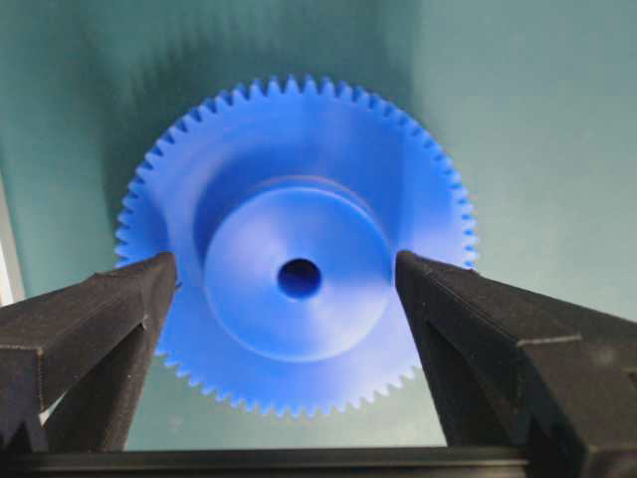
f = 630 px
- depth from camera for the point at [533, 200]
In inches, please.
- Roughly 7.6 in from the viewpoint.
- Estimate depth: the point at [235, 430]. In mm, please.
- That's 219 mm.
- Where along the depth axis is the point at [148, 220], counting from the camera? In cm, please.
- Somewhere near 17.4 cm.
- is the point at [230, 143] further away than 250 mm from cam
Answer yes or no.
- No
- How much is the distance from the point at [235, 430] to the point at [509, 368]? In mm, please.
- That's roughly 143 mm.
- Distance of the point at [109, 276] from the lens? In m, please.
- The depth is 0.138 m.
